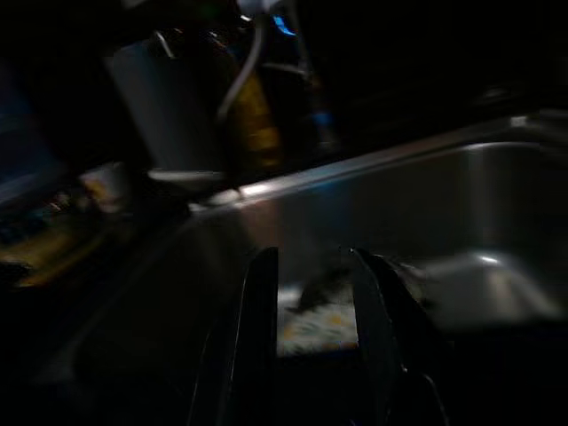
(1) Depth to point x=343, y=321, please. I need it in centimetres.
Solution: about 44.1 cm
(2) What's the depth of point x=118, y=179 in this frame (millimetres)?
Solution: about 671 mm
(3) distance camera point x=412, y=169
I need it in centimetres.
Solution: about 49.1 cm
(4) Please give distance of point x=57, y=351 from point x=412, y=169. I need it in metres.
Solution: about 0.453 m
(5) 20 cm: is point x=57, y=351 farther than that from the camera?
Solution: yes
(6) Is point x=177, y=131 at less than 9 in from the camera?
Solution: no
